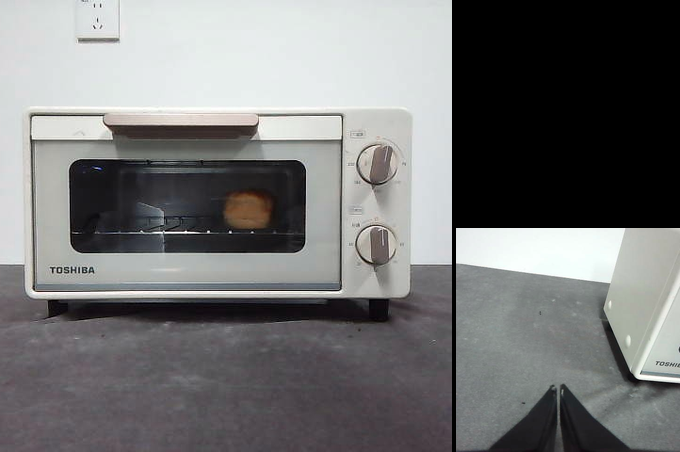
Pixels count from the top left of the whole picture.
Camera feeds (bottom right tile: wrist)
Straight-line distance, the oven at pixel column 658, row 307 to the spot at pixel column 493, row 364: 22.2 centimetres.
Taking depth into account, the spot at pixel column 468, row 237 and the spot at pixel column 607, row 340 are 49.9 centimetres apart.
Checking the oven at pixel column 658, row 307 against the spot at pixel column 607, row 340, the farther from the camera turns out to be the spot at pixel column 607, row 340.
In this photo, of the spot at pixel column 657, row 292 and the spot at pixel column 597, row 351, the more distant one is the spot at pixel column 597, row 351.
